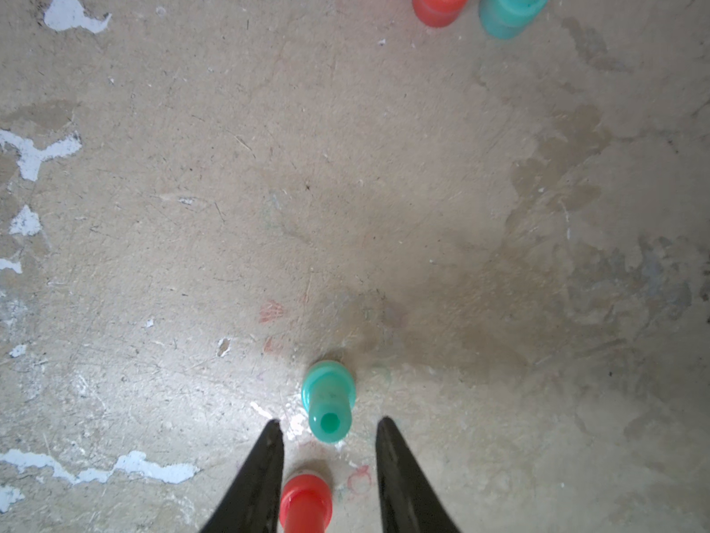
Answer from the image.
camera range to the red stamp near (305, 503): 5.3 inches
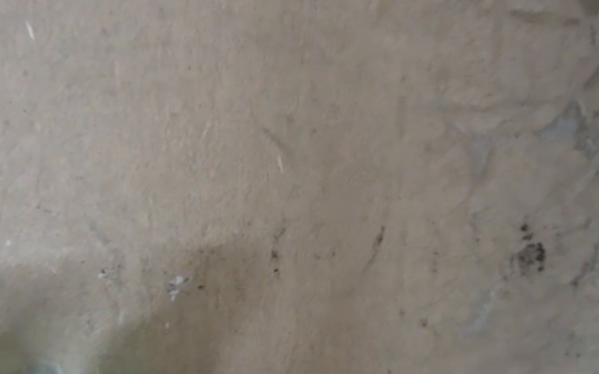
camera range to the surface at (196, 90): 4.7 inches
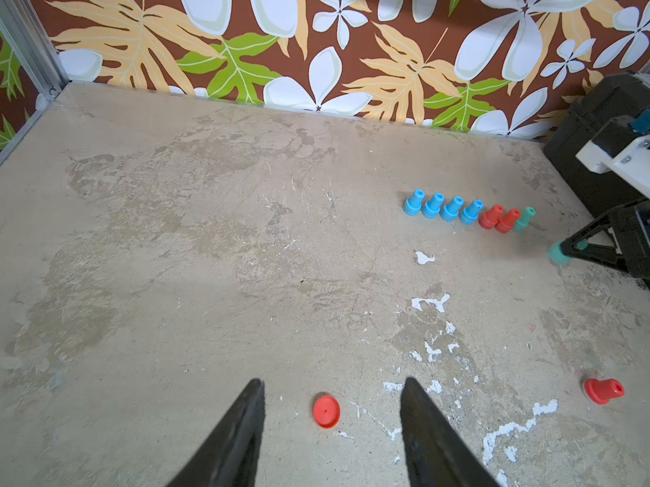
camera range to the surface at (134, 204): 14.4 inches
